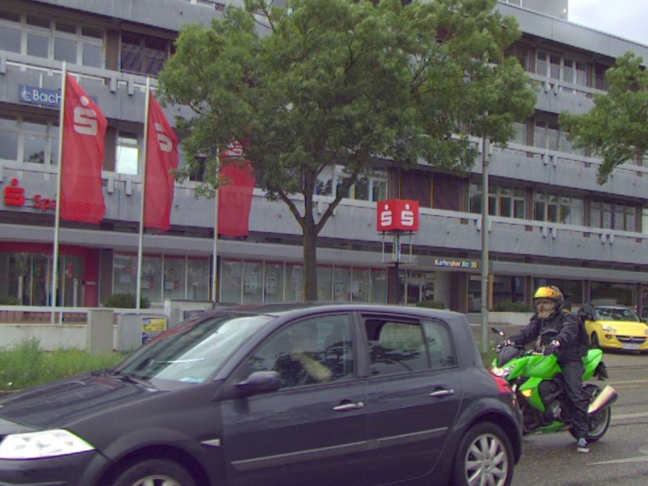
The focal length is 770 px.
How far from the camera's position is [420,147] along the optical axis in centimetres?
1717

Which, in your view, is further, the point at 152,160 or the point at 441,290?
the point at 441,290

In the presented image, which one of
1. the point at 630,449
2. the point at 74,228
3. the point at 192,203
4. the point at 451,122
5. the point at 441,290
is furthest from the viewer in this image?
the point at 441,290

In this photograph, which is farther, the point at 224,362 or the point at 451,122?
the point at 451,122

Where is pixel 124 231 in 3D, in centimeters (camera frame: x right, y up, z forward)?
(-780, 44, 2928)

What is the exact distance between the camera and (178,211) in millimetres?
31385

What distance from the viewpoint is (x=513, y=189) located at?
45.9m

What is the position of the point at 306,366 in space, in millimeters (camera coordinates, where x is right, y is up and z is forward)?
(-128, -793, 5134)

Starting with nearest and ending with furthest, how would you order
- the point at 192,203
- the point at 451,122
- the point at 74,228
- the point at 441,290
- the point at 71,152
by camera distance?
the point at 451,122
the point at 71,152
the point at 74,228
the point at 192,203
the point at 441,290

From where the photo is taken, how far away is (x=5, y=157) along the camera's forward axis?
1078 inches

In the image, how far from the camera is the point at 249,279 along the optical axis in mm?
34855

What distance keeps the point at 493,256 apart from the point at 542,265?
3754mm

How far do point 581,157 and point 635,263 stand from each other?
8042 millimetres

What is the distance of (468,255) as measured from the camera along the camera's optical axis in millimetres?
39864

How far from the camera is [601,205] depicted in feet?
162

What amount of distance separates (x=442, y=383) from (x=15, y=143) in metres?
27.2

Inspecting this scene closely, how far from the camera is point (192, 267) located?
33637 mm

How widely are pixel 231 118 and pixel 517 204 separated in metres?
32.0

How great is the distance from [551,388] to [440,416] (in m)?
3.32

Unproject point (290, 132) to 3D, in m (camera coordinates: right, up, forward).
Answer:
(-0.76, 2.30, 16.88)

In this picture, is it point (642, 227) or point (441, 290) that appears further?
point (642, 227)

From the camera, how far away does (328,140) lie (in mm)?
16380

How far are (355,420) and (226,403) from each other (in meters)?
0.99
